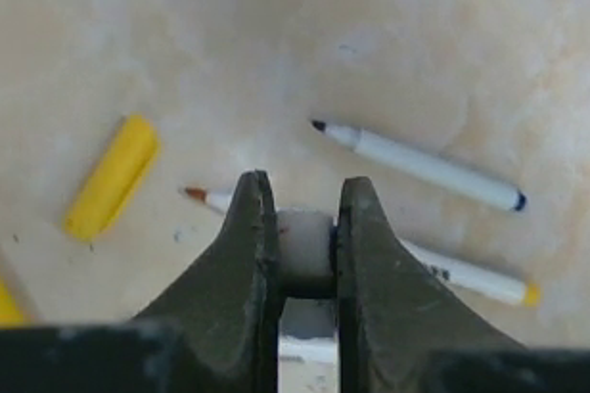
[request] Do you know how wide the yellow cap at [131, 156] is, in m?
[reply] 0.014m
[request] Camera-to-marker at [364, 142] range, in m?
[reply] 0.265m
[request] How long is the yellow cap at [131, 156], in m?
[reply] 0.041m
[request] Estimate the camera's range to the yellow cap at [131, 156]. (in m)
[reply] 0.234m
